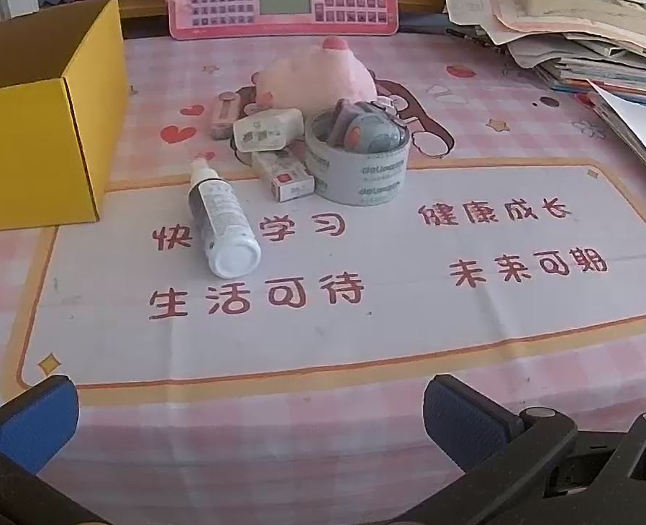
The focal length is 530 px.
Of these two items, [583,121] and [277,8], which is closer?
[583,121]

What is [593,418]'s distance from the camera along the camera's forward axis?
0.304 m

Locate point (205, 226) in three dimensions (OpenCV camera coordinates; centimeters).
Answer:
(-7.6, -2.3, 34.5)

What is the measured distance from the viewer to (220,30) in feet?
2.198

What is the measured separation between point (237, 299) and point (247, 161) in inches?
6.26

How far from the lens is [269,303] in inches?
13.10

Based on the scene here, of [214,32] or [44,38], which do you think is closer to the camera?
[44,38]

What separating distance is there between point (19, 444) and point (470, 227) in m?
0.360

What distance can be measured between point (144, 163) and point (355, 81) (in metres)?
0.195

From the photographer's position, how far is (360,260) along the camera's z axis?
1.200 feet

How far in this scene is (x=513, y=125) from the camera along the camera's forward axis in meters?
0.533

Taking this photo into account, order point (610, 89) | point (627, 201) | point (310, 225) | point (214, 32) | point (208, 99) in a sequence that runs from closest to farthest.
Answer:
point (310, 225) < point (627, 201) < point (208, 99) < point (610, 89) < point (214, 32)

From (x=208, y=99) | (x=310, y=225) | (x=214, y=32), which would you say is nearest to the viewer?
(x=310, y=225)

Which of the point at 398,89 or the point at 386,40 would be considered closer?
the point at 398,89

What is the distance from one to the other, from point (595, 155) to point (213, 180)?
393 mm

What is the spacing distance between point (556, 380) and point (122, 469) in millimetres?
260

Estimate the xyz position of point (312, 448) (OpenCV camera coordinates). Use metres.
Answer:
(-0.004, 0.101, 0.282)

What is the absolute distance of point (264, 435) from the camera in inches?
10.74

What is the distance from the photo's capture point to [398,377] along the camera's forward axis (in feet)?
0.978

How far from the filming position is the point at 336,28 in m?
0.694

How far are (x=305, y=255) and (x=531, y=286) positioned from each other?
160 mm

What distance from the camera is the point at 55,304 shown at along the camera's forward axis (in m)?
0.316

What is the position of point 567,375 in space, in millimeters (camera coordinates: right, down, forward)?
(153, 69, 303)
